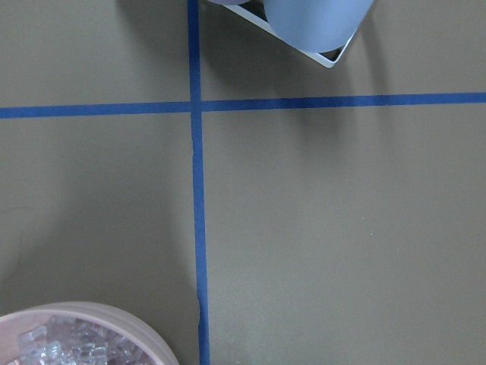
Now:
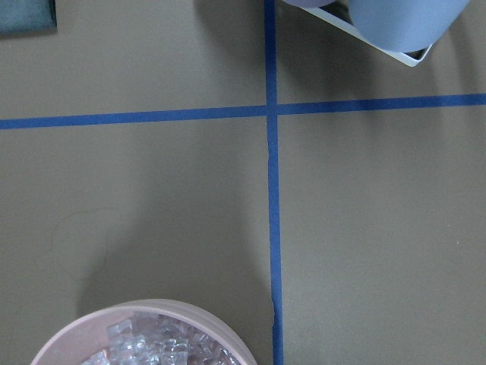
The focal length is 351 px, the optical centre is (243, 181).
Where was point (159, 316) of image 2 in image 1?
[77, 320]
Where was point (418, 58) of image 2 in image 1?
[334, 60]
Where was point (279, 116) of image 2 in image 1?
[203, 113]
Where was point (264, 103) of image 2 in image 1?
[188, 99]
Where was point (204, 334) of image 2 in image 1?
[123, 336]
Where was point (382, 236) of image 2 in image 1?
[303, 229]
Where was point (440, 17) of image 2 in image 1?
[344, 19]
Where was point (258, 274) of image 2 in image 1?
[183, 272]
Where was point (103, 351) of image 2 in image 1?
[14, 361]
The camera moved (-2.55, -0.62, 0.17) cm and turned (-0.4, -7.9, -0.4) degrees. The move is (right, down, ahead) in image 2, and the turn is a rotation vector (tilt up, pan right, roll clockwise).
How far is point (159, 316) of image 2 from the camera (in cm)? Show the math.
Same point in image 1: (77, 320)
Lens distortion: small
Without the rotation = (77, 320) rotated by (0.4, 7.9, 0.4) degrees = (132, 309)
Parallax in x = 132 − 159 = -27 px
Pixels from centre = 132 − 243 = -111 px
Depth = (focal length × move right − pixels from centre × move ahead) / parallax = (351 × (-2.55) − (-111) × 0.17) / (-27) = (-895.05 − (-18.87)) / (-27) = -876.18 / (-27) = 32.5 cm
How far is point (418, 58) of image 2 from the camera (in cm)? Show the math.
Same point in image 1: (334, 60)
Lens distortion: small
Without the rotation = (334, 60) rotated by (0.4, 7.9, 0.4) degrees = (389, 52)
Parallax in x = 389 − 418 = -29 px
Pixels from centre = 389 − 243 = 146 px
Depth = (focal length × move right − pixels from centre × move ahead) / parallax = (351 × (-2.55) − 146 × 0.17) / (-29) = (-895.05 − 24.82) / (-29) = -919.87 / (-29) = 31.7 cm
